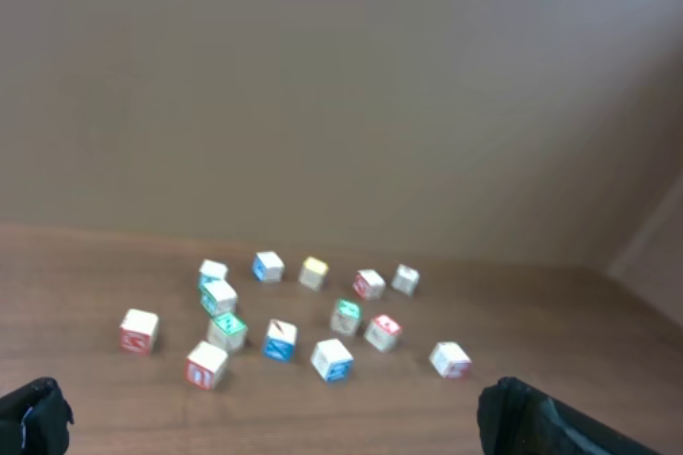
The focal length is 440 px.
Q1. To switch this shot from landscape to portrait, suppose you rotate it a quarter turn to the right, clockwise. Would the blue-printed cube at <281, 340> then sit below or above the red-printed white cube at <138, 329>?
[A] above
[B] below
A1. [B]

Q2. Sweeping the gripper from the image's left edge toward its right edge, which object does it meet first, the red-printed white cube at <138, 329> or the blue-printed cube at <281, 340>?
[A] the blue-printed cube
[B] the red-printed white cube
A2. [B]

